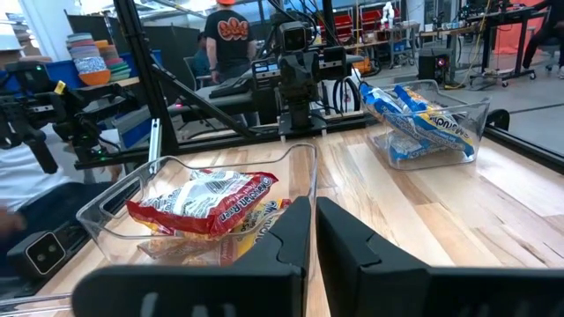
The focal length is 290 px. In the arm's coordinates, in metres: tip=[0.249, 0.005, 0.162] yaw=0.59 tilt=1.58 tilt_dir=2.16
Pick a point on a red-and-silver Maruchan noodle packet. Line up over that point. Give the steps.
Red-and-silver Maruchan noodle packet: pixel (206, 206)
Spot straight below the gripper: below the picture
Error right in the picture ≈ -0.092 m
Error up in the picture ≈ 0.136 m
Picture right, in the arm's axes = (cos(yaw), sin(yaw)) = (cos(0.59), sin(0.59)) = (0.831, 0.556)
Picture up, in the arm's axes = (-sin(yaw), cos(yaw)) = (-0.556, 0.831)
Move = error right · picture right + error up · picture up = -0.092 · (0.831, 0.556) + 0.136 · (-0.556, 0.831) = (-0.152, 0.062) m
Target = tip + move = (0.249, 0.005) + (-0.152, 0.062) = (0.097, 0.067) m
Length of the move = √((-0.152)² + 0.062²) = 0.164 m
Lined up before the move (within 0.02 m)? 0.164 ≥ 0.02, so no
